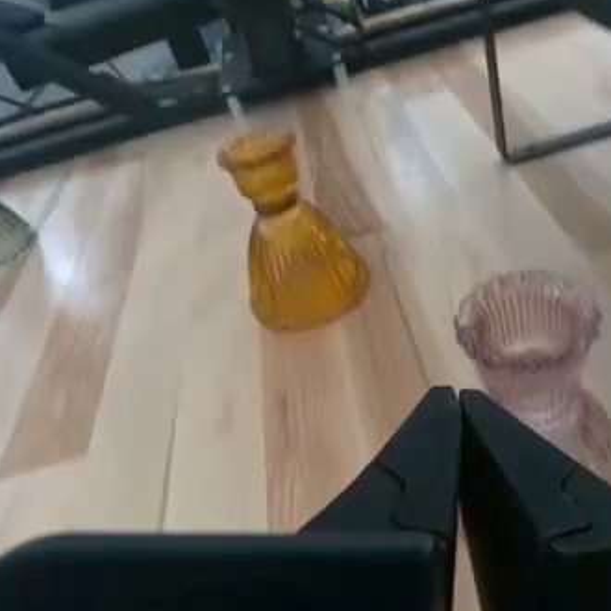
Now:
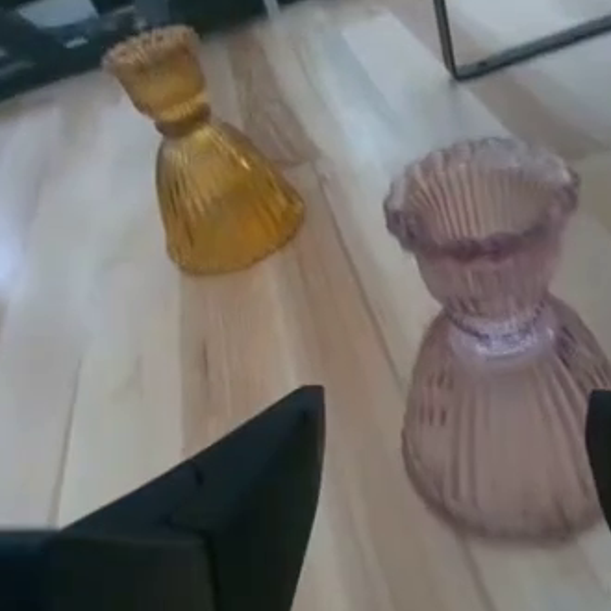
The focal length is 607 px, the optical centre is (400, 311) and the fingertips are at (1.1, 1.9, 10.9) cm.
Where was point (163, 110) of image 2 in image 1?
[261, 195]
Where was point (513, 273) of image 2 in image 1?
[549, 378]
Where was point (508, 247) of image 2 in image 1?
[546, 364]
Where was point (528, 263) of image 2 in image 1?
[561, 371]
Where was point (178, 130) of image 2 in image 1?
[270, 210]
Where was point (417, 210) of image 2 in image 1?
[477, 324]
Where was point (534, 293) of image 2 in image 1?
[564, 390]
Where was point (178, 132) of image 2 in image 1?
[270, 211]
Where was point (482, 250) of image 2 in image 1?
[527, 366]
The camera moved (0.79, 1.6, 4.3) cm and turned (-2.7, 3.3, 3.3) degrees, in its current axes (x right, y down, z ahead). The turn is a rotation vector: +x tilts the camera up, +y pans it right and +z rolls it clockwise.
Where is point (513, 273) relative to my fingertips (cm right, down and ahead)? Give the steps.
Match in image 1: (549, 378)
Lens distortion: small
Corrected for the turn = (549, 378) rotated by (2.7, -3.3, -3.3) degrees = (515, 341)
Parallax in y = 341 - 273 = 68 px
Pixels from centre = 341 - 311 = 30 px
Depth = (focal length * move down - pixels from centre * move ahead) / parallax = (607 * 1.6 - 30 * 4.3) / 68 = (971.2 - 129) / 68 = 842.2 / 68 = 12.4 cm
Right of the camera = (x - centre x) * depth / focal length = (513 - 400) * 12.4 / 607 = 2.3 cm
Down from the camera = (y - centre y) * depth / focal length = (273 - 311) * 12.4 / 607 = -0.8 cm
From the fingertips = (right, down, depth) - fingertips = (2.3, -0.8, 12.4) - (1.1, 1.9, 10.9) = (1.2, -2.7, 1.5) cm
Between the fingers? no
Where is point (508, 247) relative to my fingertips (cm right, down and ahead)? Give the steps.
Match in image 1: (546, 364)
Lens distortion: small
Corrected for the turn = (546, 364) rotated by (2.7, -3.3, -3.3) degrees = (511, 327)
Parallax in y = 327 - 247 = 80 px
Pixels from centre = 327 - 311 = 16 px
Depth = (focal length * move down - pixels from centre * move ahead) / parallax = (607 * 1.6 - 16 * 4.3) / 80 = (971.2 - 68.8) / 80 = 902.4 / 80 = 11.3 cm
Right of the camera = (x - centre x) * depth / focal length = (508 - 400) * 11.3 / 607 = 2.0 cm
Down from the camera = (y - centre y) * depth / focal length = (247 - 311) * 11.3 / 607 = -1.2 cm
From the fingertips = (right, down, depth) - fingertips = (2.0, -1.2, 11.3) - (1.1, 1.9, 10.9) = (0.9, -3.1, 0.4) cm
Between the fingers? no
